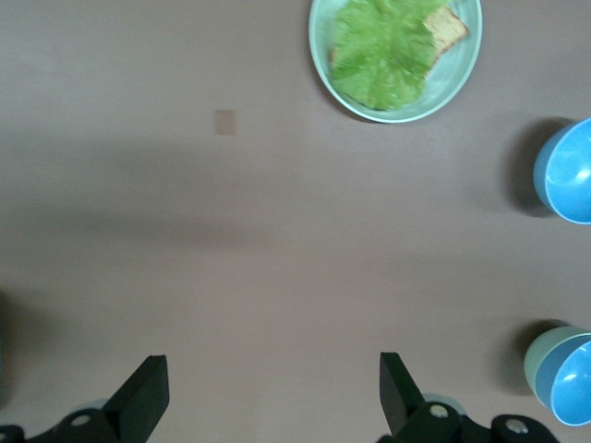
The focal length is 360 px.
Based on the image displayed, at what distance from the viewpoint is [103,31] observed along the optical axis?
0.40m

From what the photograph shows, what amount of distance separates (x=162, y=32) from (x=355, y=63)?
0.740ft

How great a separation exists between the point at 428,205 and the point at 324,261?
0.526 ft

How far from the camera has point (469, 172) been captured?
18.79 inches

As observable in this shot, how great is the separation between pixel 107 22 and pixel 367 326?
510 mm

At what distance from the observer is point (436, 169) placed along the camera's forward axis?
47.3 centimetres

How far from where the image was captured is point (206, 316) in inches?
19.82

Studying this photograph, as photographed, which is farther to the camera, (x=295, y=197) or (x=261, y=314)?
(x=261, y=314)

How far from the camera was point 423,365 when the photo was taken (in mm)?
551

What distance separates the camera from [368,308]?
0.52 metres

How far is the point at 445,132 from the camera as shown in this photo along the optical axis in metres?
0.46

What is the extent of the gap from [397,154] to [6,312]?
0.57 metres

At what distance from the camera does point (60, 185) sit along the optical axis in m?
0.44

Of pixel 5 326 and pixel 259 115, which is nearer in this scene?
pixel 259 115

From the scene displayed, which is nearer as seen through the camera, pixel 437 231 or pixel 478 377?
pixel 437 231

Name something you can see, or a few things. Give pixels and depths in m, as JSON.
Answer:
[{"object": "blue bowl", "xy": [572, 382], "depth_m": 0.549}, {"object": "green bowl", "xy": [537, 355], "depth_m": 0.512}]

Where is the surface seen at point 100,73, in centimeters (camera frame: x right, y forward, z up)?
(-23.2, 41.5, 17.8)

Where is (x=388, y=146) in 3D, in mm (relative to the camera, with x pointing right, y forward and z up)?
(116, 461, 102)
